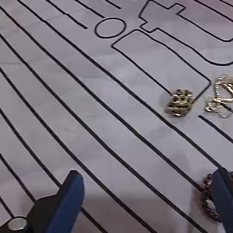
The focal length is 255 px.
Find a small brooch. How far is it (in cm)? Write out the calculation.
Pixel: (179, 102)
Opposite edges: (175, 116), (185, 89)
Size in pixels = √((185 - 175)² + (116 - 89)²) = 29 px
Actual size ≈ 1.8 cm
Distance = focal length × actual size / size in pixels = 255 × 1.8 / 29 = 15.8 cm
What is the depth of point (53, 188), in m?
0.139
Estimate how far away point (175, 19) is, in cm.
20.4
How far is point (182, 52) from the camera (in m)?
0.186
